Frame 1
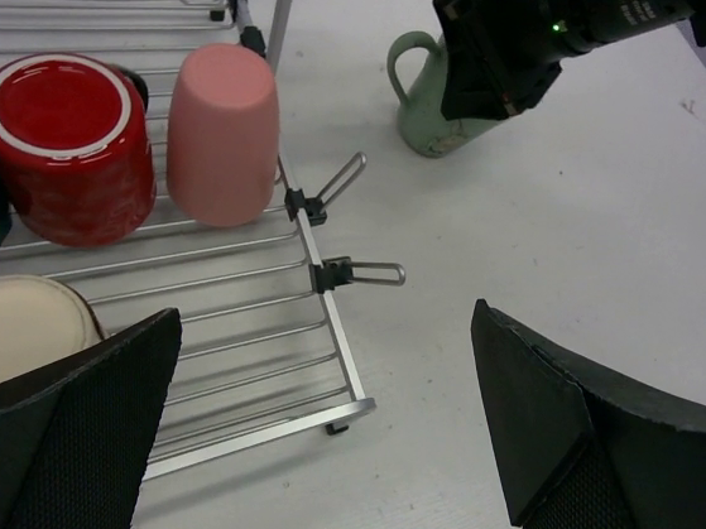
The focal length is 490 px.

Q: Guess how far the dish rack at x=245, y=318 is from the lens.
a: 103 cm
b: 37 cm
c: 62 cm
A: b
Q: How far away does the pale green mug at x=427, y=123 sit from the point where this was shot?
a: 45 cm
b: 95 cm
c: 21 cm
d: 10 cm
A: a
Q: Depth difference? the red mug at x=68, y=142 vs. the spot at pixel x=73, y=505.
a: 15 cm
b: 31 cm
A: a
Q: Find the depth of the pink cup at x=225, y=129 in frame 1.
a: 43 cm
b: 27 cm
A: b
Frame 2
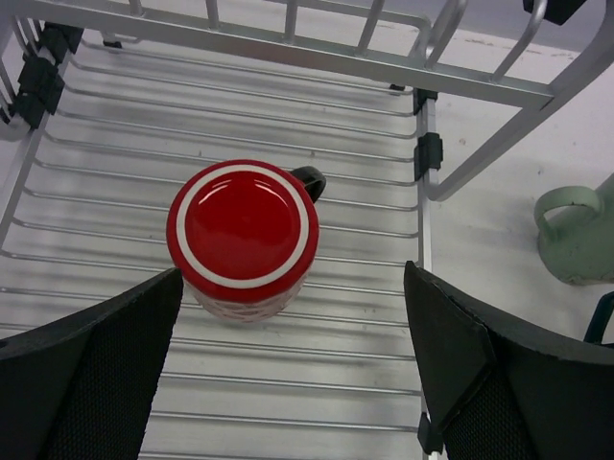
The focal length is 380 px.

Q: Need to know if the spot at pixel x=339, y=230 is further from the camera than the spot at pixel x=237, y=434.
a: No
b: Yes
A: b
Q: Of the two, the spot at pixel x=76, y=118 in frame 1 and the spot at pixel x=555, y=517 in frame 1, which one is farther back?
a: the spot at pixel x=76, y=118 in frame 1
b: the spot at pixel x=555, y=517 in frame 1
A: a
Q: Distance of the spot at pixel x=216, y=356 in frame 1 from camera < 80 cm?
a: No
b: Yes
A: b
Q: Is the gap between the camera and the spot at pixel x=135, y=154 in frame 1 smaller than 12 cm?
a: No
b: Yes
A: a
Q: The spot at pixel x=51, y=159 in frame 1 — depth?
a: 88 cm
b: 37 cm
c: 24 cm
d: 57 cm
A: c
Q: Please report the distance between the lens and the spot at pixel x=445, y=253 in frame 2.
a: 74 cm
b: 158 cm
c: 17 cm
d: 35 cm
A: d
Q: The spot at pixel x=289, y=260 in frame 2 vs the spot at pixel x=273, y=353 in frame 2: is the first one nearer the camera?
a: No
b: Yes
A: b
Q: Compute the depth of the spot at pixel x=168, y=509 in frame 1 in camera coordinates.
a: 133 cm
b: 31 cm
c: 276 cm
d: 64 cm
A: b
